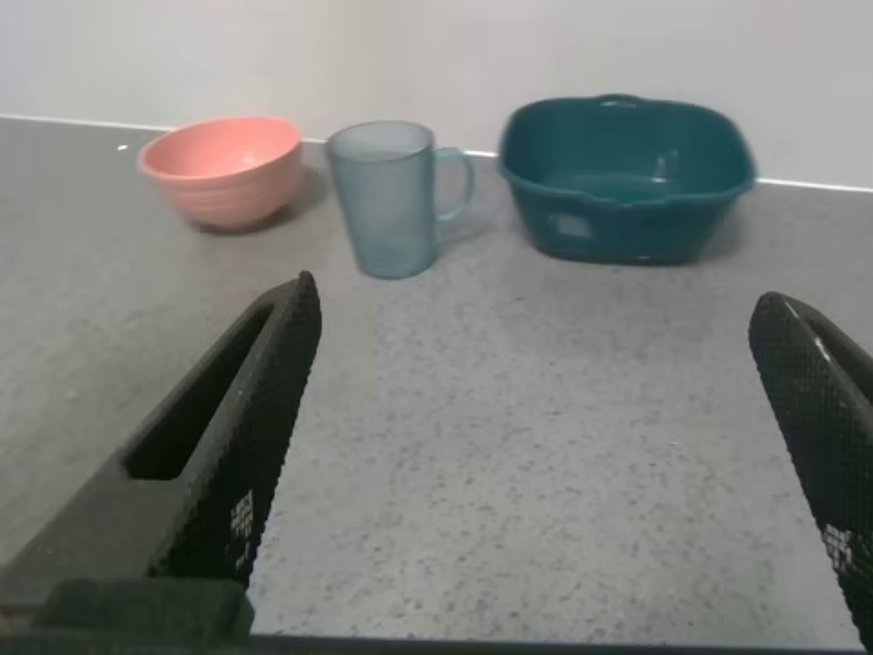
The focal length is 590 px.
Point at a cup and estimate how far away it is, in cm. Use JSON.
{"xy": [401, 173], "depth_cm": 44.1}
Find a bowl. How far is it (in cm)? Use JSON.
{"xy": [626, 166], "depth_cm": 60.8}
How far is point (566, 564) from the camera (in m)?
0.30
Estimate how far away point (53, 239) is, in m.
0.57
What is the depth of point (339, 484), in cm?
34.4
